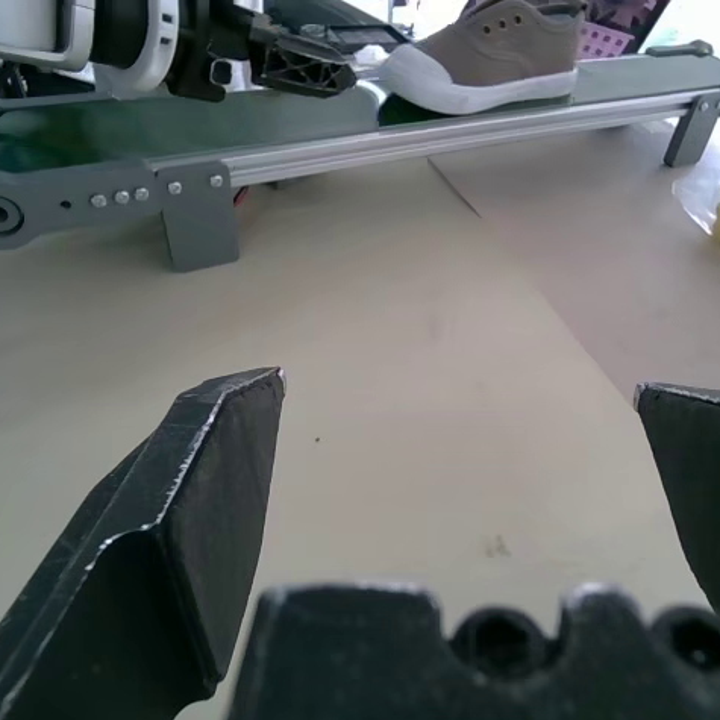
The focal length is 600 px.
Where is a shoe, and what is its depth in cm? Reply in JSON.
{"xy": [510, 52], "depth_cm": 39.5}
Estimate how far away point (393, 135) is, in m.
0.365
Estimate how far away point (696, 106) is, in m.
0.508
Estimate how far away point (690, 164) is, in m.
0.568
